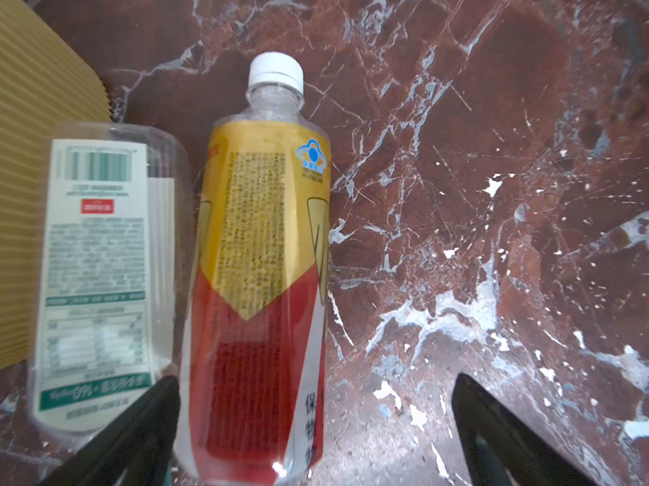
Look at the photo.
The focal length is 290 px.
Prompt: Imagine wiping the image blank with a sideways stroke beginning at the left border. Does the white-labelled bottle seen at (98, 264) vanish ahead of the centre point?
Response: yes

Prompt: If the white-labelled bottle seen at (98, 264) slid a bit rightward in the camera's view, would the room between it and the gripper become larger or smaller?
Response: smaller

